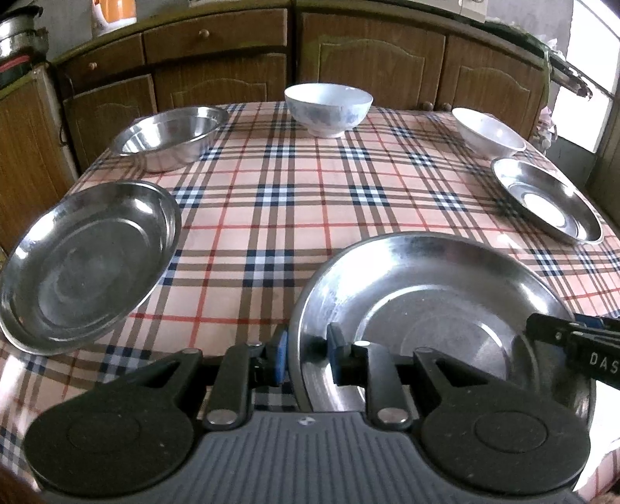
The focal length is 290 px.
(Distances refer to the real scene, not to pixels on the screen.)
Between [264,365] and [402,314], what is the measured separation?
4.85 inches

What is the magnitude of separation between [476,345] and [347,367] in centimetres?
12.8

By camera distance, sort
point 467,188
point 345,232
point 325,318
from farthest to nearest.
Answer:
point 467,188 > point 345,232 > point 325,318

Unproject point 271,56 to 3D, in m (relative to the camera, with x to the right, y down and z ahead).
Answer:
(-0.091, -0.512, 0.570)

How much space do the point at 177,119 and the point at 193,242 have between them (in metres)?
0.24

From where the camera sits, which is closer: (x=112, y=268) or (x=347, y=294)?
(x=347, y=294)

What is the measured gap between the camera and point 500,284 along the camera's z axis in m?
0.19

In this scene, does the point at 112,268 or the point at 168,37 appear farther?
the point at 168,37

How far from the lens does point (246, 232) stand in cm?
26.0

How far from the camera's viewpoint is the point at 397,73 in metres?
0.59

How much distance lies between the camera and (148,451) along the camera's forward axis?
0.04m

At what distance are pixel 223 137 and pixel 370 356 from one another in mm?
410

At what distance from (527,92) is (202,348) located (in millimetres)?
997

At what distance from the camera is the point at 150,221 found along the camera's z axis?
0.831ft

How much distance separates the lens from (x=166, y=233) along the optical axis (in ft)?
0.76

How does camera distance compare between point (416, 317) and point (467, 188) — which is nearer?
point (416, 317)

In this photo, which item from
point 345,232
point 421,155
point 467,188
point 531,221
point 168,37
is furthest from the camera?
point 168,37

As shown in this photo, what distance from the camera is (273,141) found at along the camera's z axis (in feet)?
1.27

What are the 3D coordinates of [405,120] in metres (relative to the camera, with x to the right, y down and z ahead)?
(0.183, -0.272, 0.474)

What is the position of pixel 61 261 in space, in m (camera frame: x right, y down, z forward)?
(-0.255, -0.004, 0.217)

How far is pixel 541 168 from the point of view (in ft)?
1.36

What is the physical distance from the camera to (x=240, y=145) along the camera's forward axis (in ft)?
1.24

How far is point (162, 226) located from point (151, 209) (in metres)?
0.03
